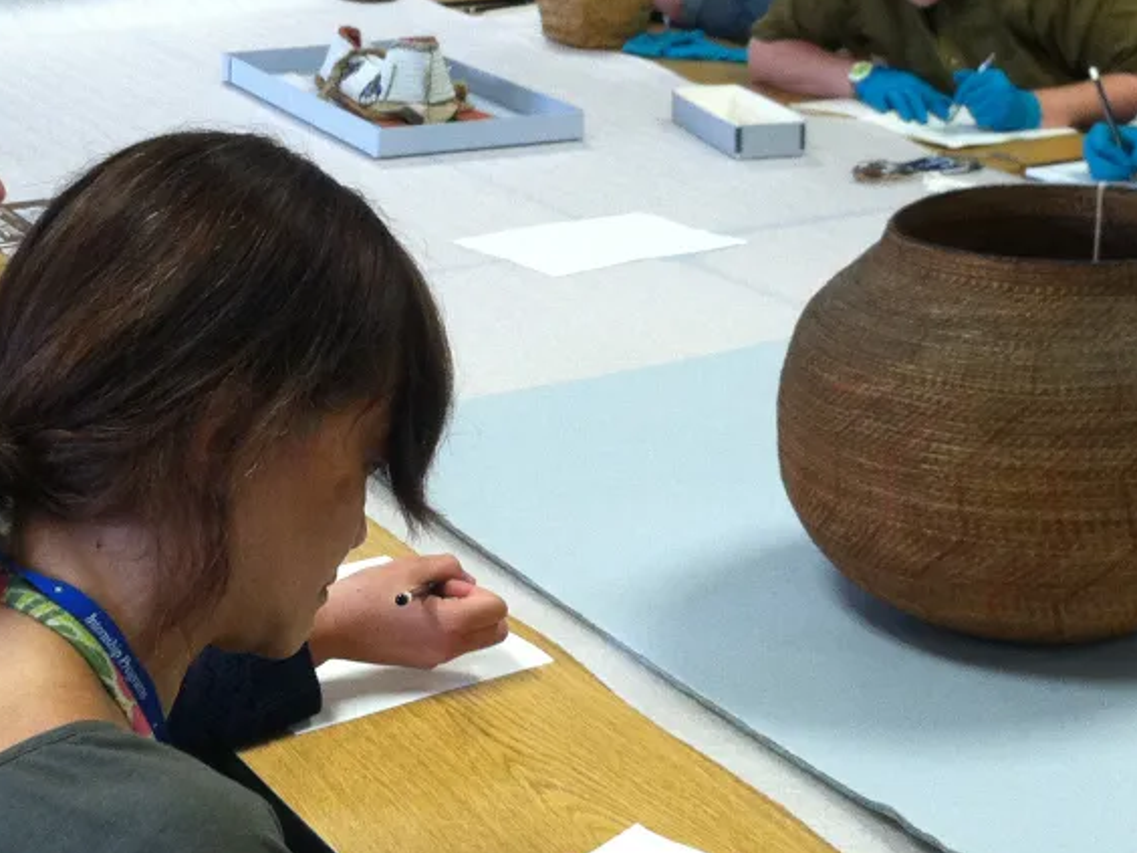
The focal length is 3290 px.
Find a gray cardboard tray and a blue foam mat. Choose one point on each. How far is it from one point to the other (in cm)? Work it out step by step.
Gray cardboard tray: pixel (406, 140), depth ~ 350.0 cm
Blue foam mat: pixel (966, 706), depth ~ 199.6 cm
Difference in the image plane ~ 61.3 cm
Depth difference = 350.0 - 199.6 = 150.4 cm
Total distance = sqrt(difference in the image plane**2 + depth difference**2) = sqrt(61.3**2 + 150.4**2) = 162.4 cm
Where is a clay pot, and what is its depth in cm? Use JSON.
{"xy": [1043, 412], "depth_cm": 192.4}
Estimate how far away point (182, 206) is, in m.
1.599
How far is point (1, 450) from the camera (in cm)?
156.5
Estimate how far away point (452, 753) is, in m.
2.002
